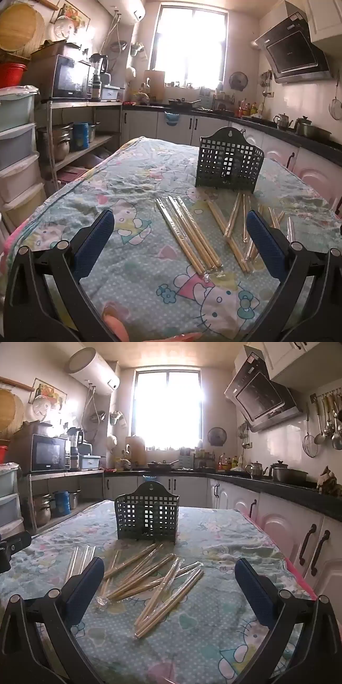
Please compare the neater group seen at <190, 234> and the cartoon-print cloth-covered table seen at <80, 189> and say which is nearer to the camera. Answer in JSON.

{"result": "neater group"}

Which is closer to where the photo was taken from, the point at <300, 148> or the point at <204, 37>? Answer in JSON.

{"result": "point at <300, 148>"}

Along the viewing direction, how far away is the point at <90, 173>, in meters? Answer in JSON.

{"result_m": 0.431}

